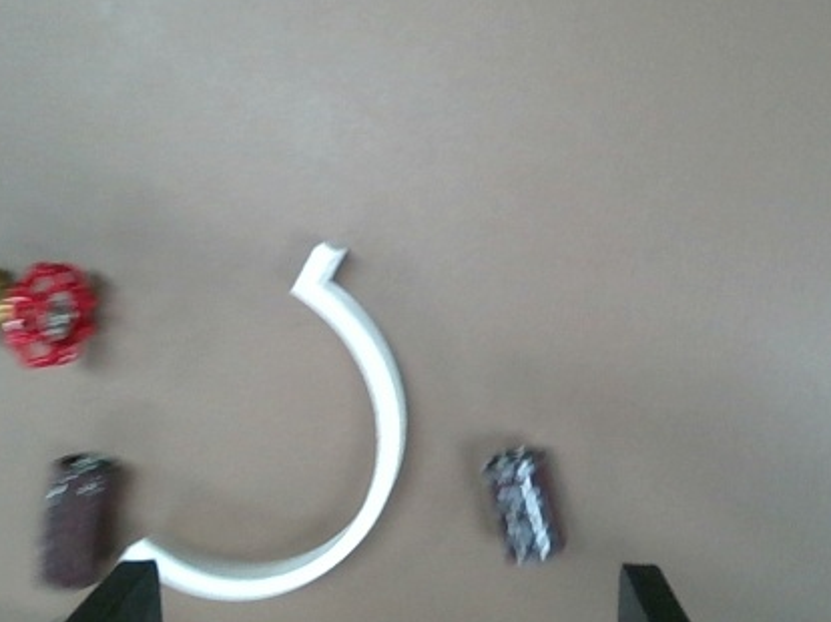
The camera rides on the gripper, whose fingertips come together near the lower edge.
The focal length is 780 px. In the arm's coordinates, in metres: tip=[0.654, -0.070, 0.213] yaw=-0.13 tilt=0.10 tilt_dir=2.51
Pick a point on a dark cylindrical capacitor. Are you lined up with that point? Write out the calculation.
Dark cylindrical capacitor: pixel (518, 478)
Where the gripper would land: (458, 421)
Offset right in the picture ≈ 0.029 m
Offset up in the picture ≈ -0.024 m
Picture right, in the arm's axes = (cos(yaw), sin(yaw)) = (cos(-0.13), sin(-0.13)) = (0.992, -0.130)
Picture up, in the arm's axes = (-sin(yaw), cos(yaw)) = (0.130, 0.992)
Move = offset right * picture right + offset up * picture up = 0.029 * (0.992, -0.130) + (-0.024) * (0.130, 0.992) = (0.026, -0.028) m
New position = tip + move = (0.654, -0.070) + (0.026, -0.028) = (0.680, -0.098) m
Distance to move = sqrt(0.026^2 + (-0.028)^2) = 0.038 m
Lined up (within 0.02 m)? 0.038 >= 0.02, so no
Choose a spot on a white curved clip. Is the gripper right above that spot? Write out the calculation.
White curved clip: pixel (201, 574)
Where the gripper would land: (458, 421)
Offset right in the picture ≈ -0.124 m
Offset up in the picture ≈ -0.072 m
Picture right, in the arm's axes = (cos(yaw), sin(yaw)) = (cos(-0.13), sin(-0.13)) = (0.992, -0.130)
Picture up, in the arm's axes = (-sin(yaw), cos(yaw)) = (0.130, 0.992)
Move = offset right * picture right + offset up * picture up = -0.124 * (0.992, -0.130) + (-0.072) * (0.130, 0.992) = (-0.132, -0.055) m
New position = tip + move = (0.654, -0.070) + (-0.132, -0.055) = (0.522, -0.125) m
Distance to move = sqrt((-0.132)^2 + (-0.055)^2) = 0.143 m
Lined up (within 0.02 m)? 0.143 >= 0.02, so no
